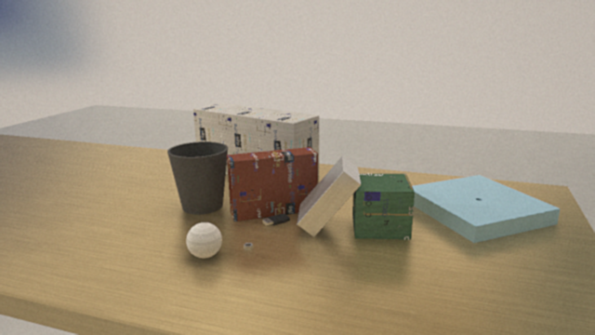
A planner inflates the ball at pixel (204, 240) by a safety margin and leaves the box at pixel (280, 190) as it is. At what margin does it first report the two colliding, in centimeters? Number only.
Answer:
7
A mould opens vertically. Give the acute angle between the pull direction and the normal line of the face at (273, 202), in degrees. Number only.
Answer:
90
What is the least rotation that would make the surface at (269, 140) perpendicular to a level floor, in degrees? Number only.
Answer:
0
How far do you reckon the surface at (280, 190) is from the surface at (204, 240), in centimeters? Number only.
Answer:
15
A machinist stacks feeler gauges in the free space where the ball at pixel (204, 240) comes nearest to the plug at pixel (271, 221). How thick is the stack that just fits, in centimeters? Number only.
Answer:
8
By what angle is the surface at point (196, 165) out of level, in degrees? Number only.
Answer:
82
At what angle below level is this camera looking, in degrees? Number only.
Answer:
18
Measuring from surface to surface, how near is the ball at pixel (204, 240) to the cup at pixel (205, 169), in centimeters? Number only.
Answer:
10
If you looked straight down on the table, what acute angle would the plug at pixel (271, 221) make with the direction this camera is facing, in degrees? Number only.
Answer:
59
